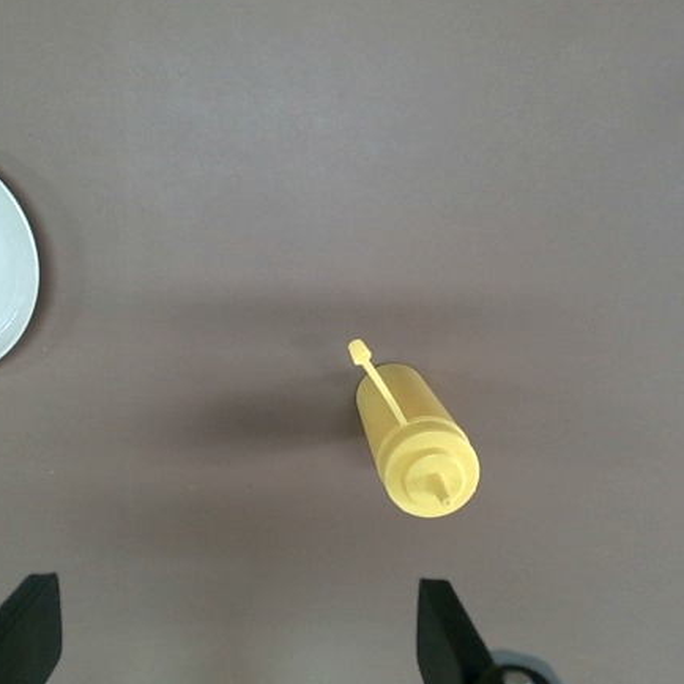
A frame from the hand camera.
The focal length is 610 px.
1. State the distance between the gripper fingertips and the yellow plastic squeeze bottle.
24.0 cm
